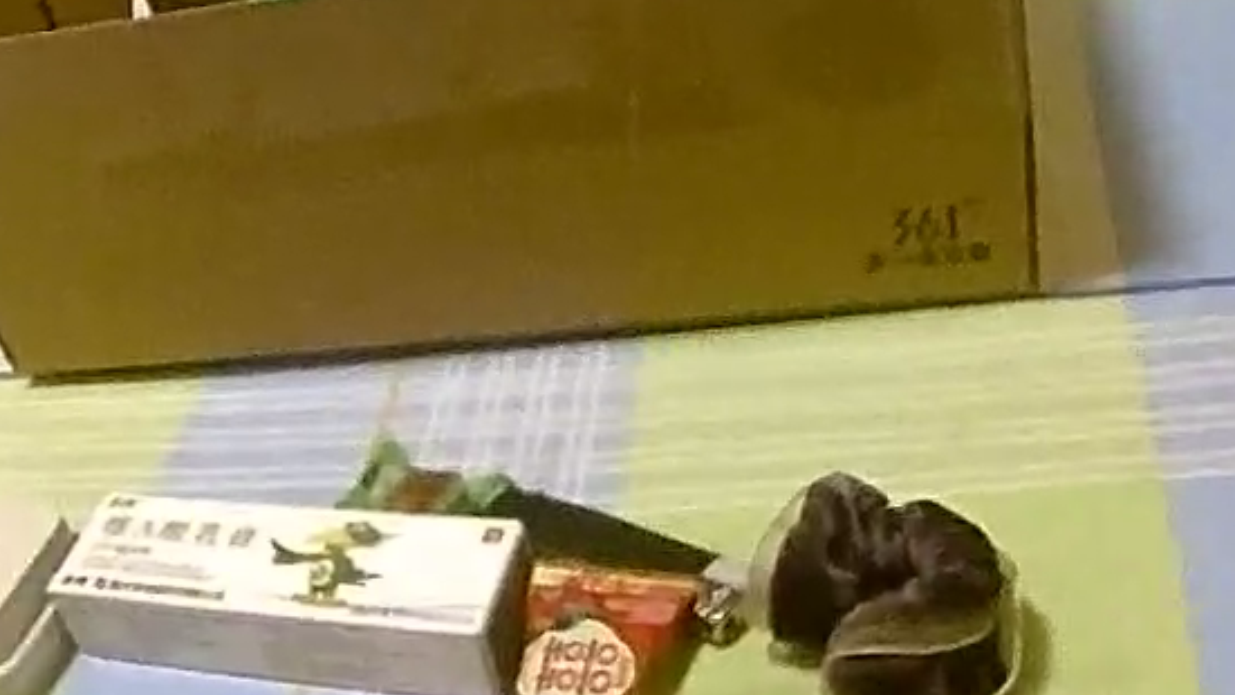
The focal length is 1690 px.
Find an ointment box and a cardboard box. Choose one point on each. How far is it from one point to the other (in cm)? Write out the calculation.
Ointment box: pixel (187, 584), depth ≈ 42.7 cm
Cardboard box: pixel (695, 59), depth ≈ 43.6 cm
Difference in the image plane ≈ 19.0 cm
Depth difference = 43.6 - 42.7 = 0.9 cm
Distance = √(difference in the image plane² + depth difference²) = √(19.0² + 0.9²) = 19.0 cm
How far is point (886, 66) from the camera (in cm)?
43.2
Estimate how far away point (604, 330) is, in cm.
50.6
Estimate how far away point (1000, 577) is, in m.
0.36
